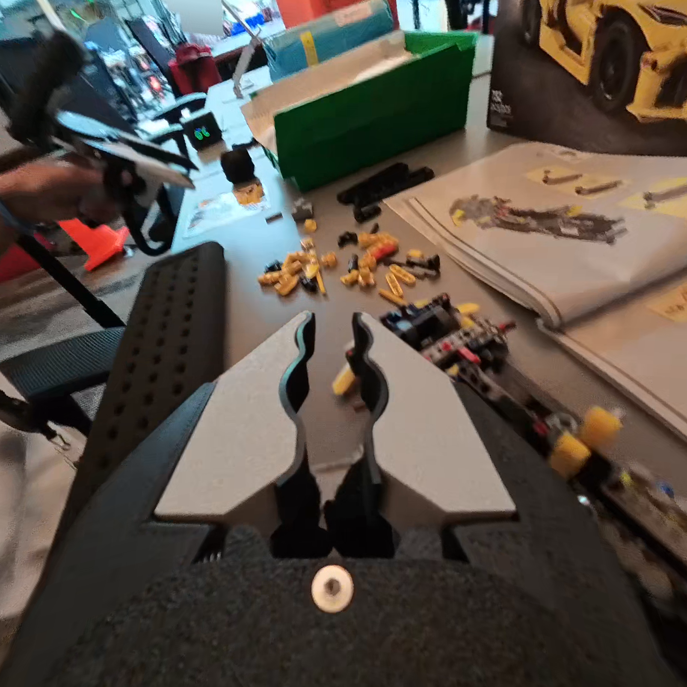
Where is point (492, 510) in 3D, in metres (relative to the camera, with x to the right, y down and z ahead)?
(0.027, 0.031, 0.063)

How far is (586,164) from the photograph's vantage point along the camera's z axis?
0.358m

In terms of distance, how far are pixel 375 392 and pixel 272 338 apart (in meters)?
0.039

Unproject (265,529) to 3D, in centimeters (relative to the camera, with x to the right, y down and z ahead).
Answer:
(-1.6, 3.9, 7.0)

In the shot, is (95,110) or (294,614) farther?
(95,110)

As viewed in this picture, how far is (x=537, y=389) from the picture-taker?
19.9cm

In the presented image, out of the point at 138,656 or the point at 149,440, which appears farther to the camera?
the point at 149,440

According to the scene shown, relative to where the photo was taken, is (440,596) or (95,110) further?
(95,110)

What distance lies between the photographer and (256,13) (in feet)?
10.872

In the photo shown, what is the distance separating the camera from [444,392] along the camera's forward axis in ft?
0.299

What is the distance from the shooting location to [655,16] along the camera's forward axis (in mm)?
285

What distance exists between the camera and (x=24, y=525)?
9.28 inches

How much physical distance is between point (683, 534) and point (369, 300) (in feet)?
0.766

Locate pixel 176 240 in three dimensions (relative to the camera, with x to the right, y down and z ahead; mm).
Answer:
(-240, -146, 493)

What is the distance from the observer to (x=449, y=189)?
0.399 m

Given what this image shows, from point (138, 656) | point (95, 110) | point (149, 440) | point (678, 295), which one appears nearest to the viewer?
point (138, 656)

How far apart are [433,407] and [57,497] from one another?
1.049 ft

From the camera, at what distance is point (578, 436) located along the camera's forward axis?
132 mm

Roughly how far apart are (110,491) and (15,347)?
97.19 inches

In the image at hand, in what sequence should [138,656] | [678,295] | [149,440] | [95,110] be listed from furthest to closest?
1. [95,110]
2. [678,295]
3. [149,440]
4. [138,656]

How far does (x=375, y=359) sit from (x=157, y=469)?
63 mm

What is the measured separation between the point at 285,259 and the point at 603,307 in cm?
29.1

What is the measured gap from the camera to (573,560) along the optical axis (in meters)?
0.056
